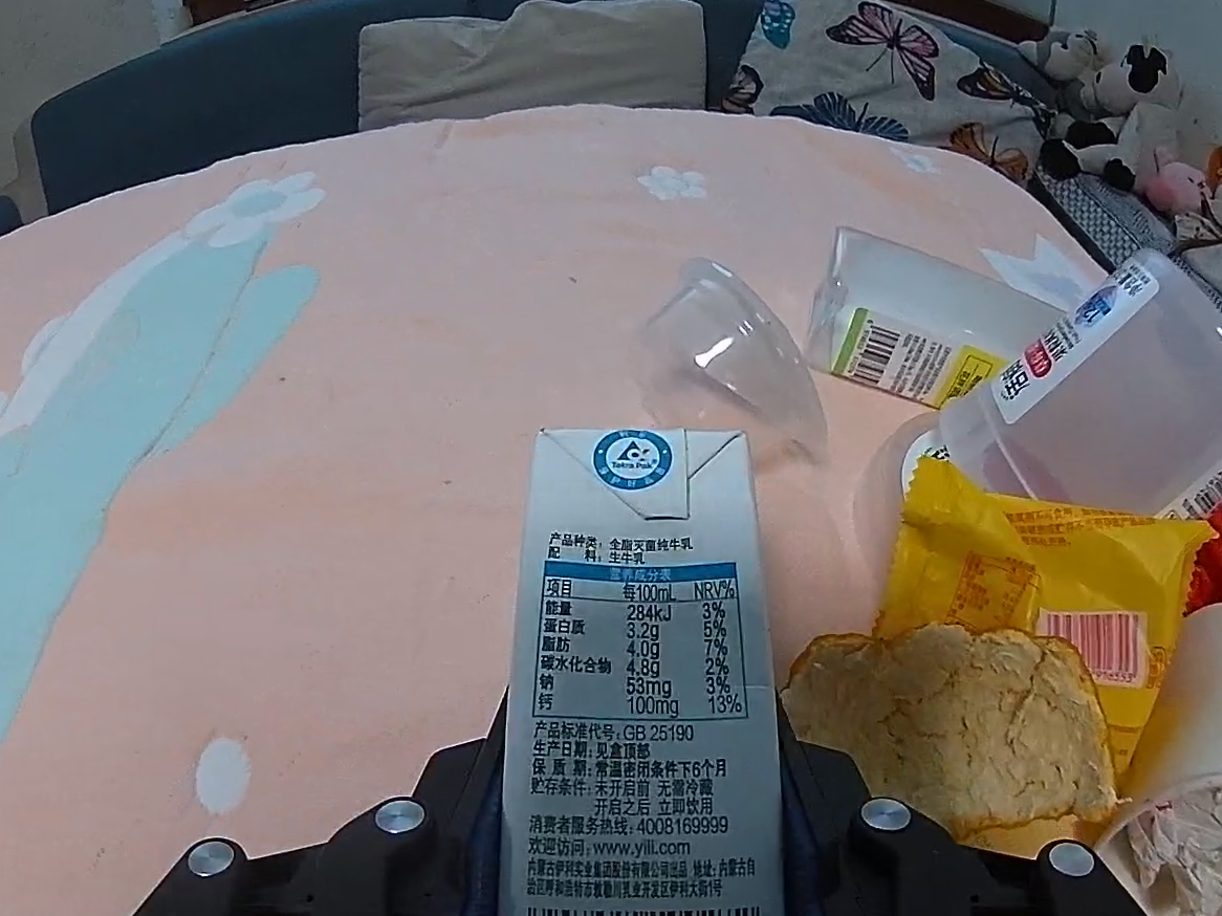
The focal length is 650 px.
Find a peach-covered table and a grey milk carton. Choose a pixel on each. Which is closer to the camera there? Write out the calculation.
Peach-covered table: at (219, 555), depth ≈ 17.7 cm
Grey milk carton: at (644, 713), depth ≈ 9.0 cm
Comparison: 9.0 < 17.7
Closer to the camera: grey milk carton
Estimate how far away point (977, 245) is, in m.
0.323
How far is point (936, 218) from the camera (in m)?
0.336
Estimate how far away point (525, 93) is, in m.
0.825
